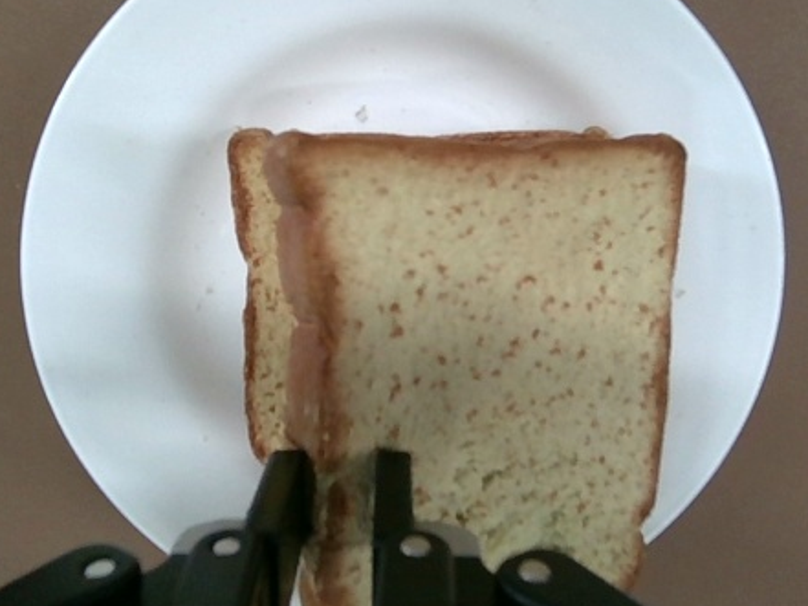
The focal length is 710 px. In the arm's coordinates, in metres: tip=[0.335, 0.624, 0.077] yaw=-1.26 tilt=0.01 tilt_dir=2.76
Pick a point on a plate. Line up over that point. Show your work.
Plate: at (407, 10)
Going straight down, the gripper lands at: (342, 495)
Offset right in the picture ≈ 0.019 m
Offset up in the picture ≈ 0.120 m
Picture right, in the arm's axes = (cos(yaw), sin(yaw)) = (cos(-1.26), sin(-1.26)) = (0.306, -0.952)
Picture up, in the arm's axes = (-sin(yaw), cos(yaw)) = (0.952, 0.306)
Move = offset right × picture right + offset up × picture up = 0.019 × (0.306, -0.952) + 0.120 × (0.952, 0.306) = (0.120, 0.019) m
Target = tip + move = (0.335, 0.624) + (0.120, 0.019) = (0.455, 0.643) m
Distance to move = √(0.120² + 0.019²) = 0.121 m
Already lined up (within 0.02 m)? 0.121 ≥ 0.02, so no
